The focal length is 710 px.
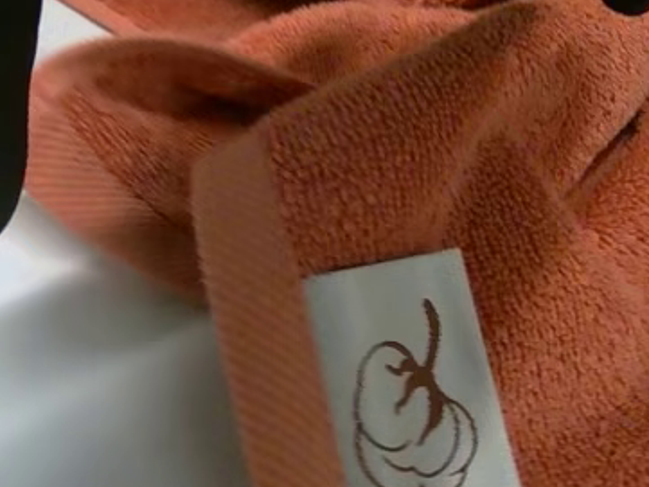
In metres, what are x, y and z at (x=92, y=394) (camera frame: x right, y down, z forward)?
(-0.044, 0.029, 0.137)

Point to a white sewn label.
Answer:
[414,405]

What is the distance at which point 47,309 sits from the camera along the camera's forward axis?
0.146 m

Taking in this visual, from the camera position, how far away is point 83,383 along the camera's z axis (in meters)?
0.139

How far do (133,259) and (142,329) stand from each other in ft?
0.059

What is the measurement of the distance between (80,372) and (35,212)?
4.2cm

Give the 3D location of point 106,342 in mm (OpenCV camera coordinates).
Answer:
(-44, 20, 146)

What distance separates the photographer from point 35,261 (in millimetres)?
153

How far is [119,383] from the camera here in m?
0.141

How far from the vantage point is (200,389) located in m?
0.145

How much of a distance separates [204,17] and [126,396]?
0.151m

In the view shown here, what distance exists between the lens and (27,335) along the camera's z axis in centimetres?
14.1

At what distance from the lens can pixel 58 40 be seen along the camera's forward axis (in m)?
0.213

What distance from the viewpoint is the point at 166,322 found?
0.500 feet
